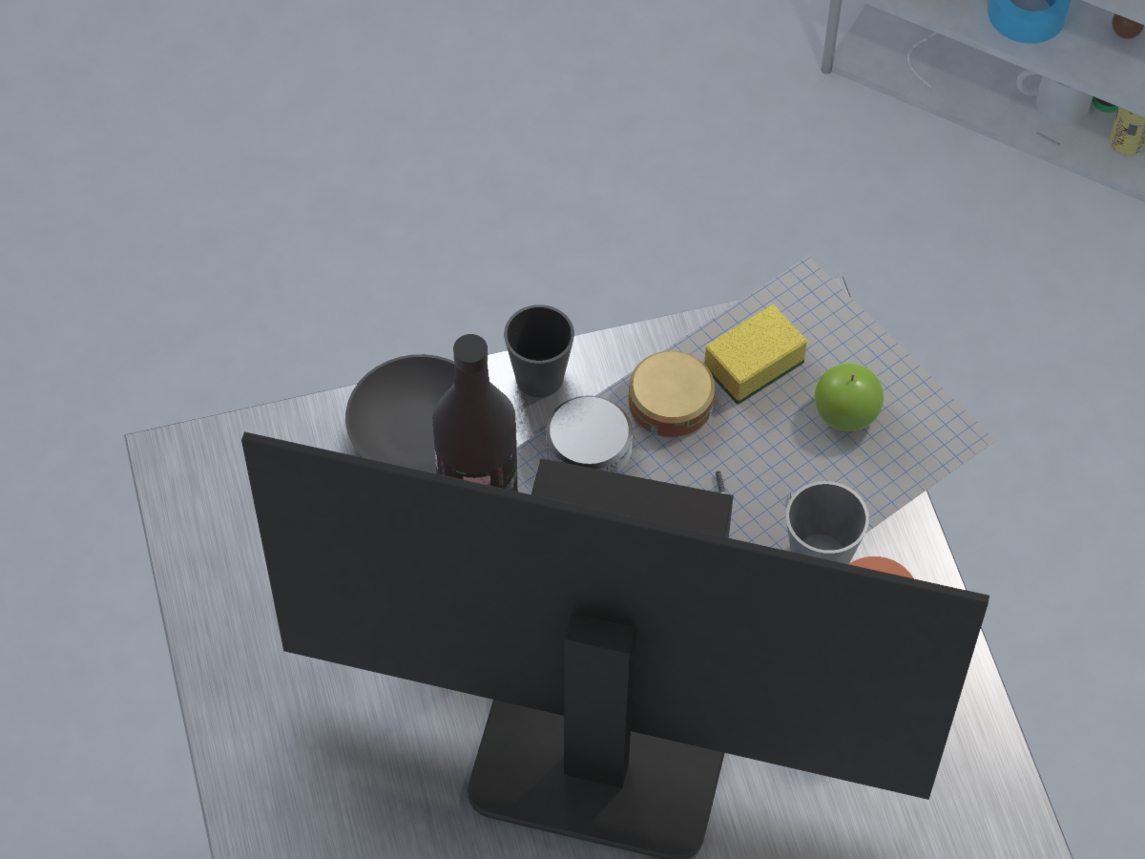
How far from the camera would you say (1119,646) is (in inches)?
135.27

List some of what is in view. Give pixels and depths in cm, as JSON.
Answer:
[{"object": "monitor", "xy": [610, 642], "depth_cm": 211.2}, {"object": "can", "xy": [590, 434], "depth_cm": 250.5}]

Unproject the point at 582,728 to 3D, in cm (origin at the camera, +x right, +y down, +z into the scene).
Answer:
(0.9, 26.2, 225.0)

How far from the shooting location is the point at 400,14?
4.014m

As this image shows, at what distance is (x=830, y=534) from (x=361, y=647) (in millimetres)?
487

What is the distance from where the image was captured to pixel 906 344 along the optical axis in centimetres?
369.1

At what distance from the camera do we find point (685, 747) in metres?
2.357

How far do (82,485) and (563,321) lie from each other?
124.2 cm

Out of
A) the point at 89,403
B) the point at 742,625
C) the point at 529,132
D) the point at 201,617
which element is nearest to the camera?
the point at 742,625

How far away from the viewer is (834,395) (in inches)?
98.62

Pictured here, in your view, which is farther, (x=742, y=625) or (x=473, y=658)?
(x=473, y=658)

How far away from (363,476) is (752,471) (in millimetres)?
608

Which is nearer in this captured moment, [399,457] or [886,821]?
[886,821]

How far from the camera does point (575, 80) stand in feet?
12.944

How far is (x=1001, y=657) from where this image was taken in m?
3.427

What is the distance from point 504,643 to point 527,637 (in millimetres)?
30

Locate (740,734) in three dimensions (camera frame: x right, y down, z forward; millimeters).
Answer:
(147, 266, 2242)

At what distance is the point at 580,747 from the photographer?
89.93 inches
